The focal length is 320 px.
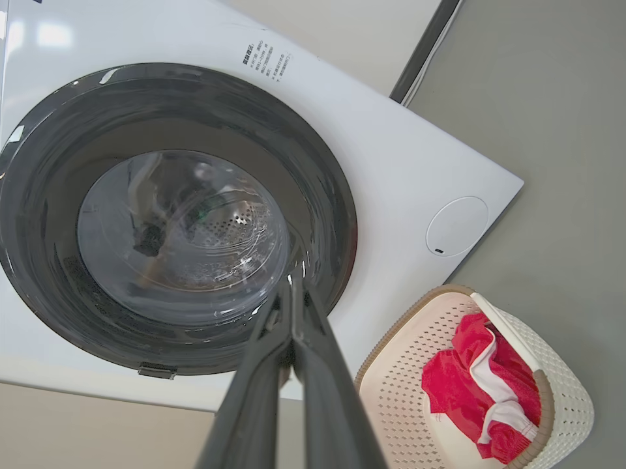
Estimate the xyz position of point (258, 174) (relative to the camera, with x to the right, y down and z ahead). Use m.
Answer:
(-0.072, -0.079, 0.427)

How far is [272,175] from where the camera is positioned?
0.429 m

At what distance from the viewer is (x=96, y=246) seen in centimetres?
46.0

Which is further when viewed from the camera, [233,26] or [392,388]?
[392,388]

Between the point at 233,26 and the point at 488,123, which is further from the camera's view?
the point at 488,123

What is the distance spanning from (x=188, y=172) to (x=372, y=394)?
472mm

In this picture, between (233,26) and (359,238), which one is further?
(359,238)

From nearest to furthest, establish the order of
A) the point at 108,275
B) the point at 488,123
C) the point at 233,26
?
the point at 233,26
the point at 108,275
the point at 488,123

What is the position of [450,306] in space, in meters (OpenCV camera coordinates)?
(0.205, 0.109, 0.494)

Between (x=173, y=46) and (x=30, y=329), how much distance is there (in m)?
0.491

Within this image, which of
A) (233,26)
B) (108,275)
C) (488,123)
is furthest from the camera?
(488,123)

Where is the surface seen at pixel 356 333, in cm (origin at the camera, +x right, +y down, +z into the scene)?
(8.1, 18.8, 60.4)

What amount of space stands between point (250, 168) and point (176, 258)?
0.717 feet

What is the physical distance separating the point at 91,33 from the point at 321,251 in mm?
380

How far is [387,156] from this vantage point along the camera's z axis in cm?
45.2

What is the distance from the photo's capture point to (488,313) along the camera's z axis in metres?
0.379

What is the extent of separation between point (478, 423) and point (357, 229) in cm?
31.6

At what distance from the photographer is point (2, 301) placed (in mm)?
453

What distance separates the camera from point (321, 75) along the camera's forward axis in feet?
1.285

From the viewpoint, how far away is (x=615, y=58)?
0.511 metres

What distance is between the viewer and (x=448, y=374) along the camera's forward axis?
51.0 cm

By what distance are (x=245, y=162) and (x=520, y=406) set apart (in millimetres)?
430

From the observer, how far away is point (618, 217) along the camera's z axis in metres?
0.437
